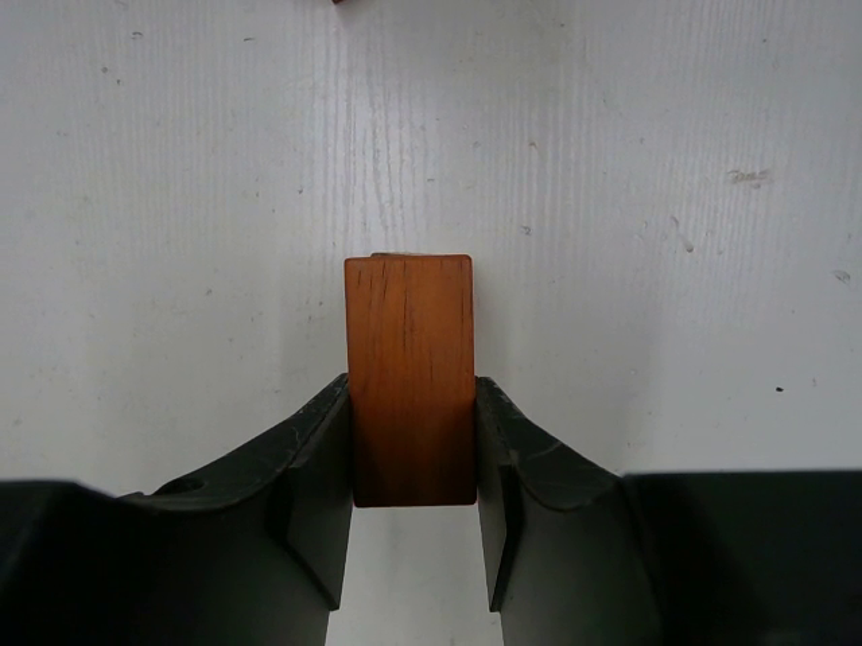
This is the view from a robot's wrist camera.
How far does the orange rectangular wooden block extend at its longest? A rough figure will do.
Approximately 6cm.
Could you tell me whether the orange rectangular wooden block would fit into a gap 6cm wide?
Yes.
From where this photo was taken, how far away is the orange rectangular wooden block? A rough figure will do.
Approximately 12cm.
